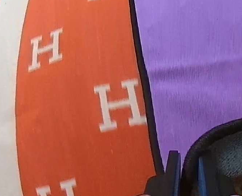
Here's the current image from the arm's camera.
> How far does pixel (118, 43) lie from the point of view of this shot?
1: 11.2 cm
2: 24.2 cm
2
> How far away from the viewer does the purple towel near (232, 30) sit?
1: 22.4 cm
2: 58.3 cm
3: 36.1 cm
1
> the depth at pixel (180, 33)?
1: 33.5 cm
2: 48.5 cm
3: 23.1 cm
3
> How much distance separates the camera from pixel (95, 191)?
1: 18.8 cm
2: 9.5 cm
1
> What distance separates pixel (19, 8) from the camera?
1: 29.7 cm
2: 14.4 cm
1
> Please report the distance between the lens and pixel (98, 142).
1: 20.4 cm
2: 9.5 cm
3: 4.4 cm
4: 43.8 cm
1
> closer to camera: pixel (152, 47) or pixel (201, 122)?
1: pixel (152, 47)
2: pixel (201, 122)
2
